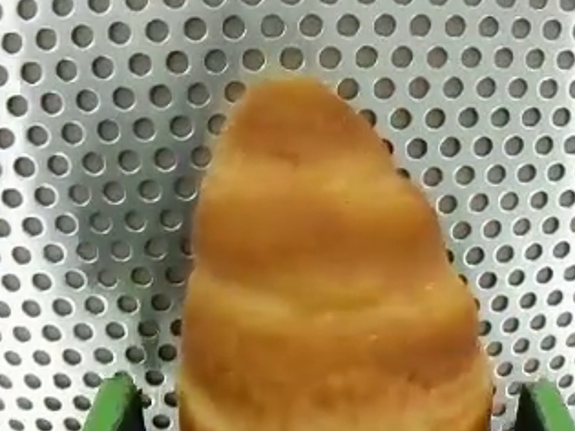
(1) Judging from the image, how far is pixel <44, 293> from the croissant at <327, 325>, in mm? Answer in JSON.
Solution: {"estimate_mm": 76}
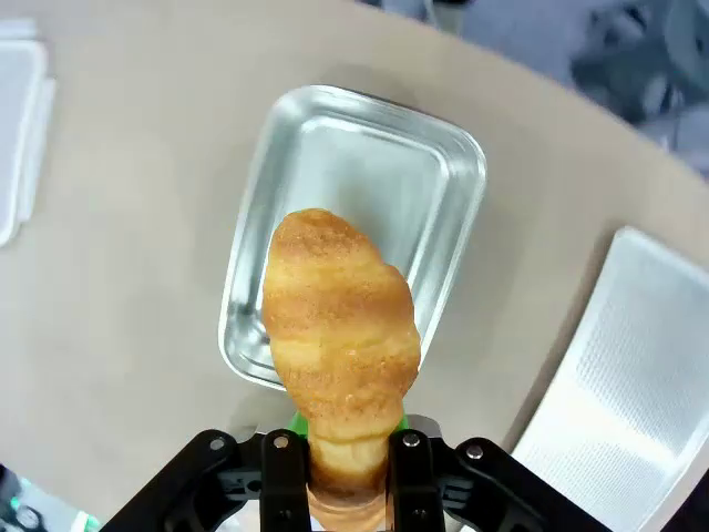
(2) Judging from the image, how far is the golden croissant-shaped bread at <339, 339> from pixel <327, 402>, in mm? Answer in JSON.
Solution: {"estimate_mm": 17}
